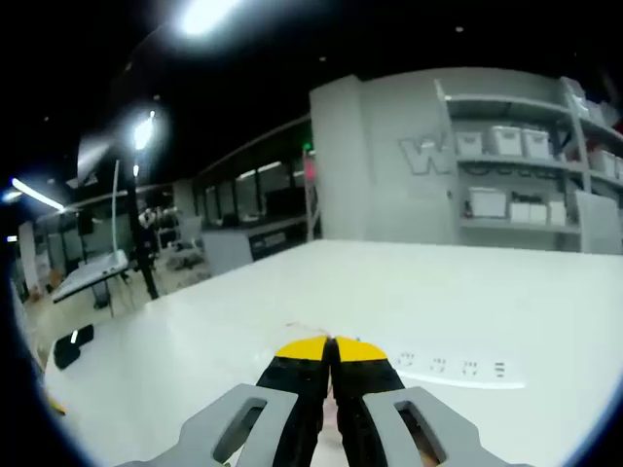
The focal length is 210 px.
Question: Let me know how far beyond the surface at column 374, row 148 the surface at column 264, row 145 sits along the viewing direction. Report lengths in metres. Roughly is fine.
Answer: 1.2

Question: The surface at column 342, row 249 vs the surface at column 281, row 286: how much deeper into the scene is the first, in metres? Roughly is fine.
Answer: 0.3

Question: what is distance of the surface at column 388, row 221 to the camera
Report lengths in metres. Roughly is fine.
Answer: 2.2

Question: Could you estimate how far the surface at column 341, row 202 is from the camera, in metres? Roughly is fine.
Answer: 2.5

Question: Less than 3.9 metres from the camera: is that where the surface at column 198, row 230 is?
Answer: Yes

